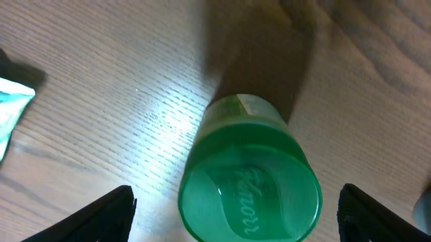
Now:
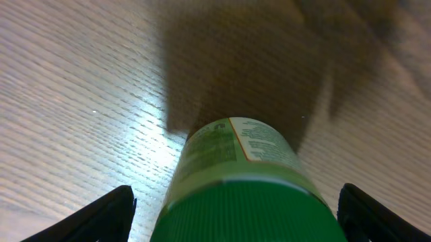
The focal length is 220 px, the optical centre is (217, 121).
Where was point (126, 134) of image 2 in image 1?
[158, 107]
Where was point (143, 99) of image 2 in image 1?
[173, 80]
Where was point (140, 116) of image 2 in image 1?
[170, 93]
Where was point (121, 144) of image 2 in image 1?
[155, 115]
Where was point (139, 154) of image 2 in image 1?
[168, 123]
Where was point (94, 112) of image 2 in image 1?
[136, 90]
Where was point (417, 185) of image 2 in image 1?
[382, 151]
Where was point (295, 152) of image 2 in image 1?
[286, 123]
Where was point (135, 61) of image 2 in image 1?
[168, 52]
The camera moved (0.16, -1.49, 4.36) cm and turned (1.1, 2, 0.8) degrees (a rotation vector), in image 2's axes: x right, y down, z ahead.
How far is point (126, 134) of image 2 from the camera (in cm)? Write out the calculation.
Same point in image 1: (158, 107)
Lens distortion: small
With the camera's turn undone = (158, 107) rotated by (-1.1, -2, -0.8) degrees = (150, 112)
Disparity in x = 150 - 126 = 24 px
Pixels from centre = 150 - 217 = -67 px
Depth = (focal length · move right - pixels from centre · move ahead) / disparity = (220 · 0.16 - (-67) · 4.36) / 24 = (35.2 - (-292.12)) / 24 = 327.32 / 24 = 13.6 cm
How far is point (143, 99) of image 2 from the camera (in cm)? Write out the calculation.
Same point in image 1: (173, 80)
Lens distortion: small
With the camera's turn undone = (173, 80) rotated by (-1.1, -2, -0.8) degrees = (165, 85)
Disparity in x = 165 - 143 = 22 px
Pixels from centre = 165 - 217 = -52 px
Depth = (focal length · move right - pixels from centre · move ahead) / disparity = (220 · 0.16 - (-52) · 4.36) / 22 = (35.2 - (-226.72)) / 22 = 261.92 / 22 = 11.9 cm
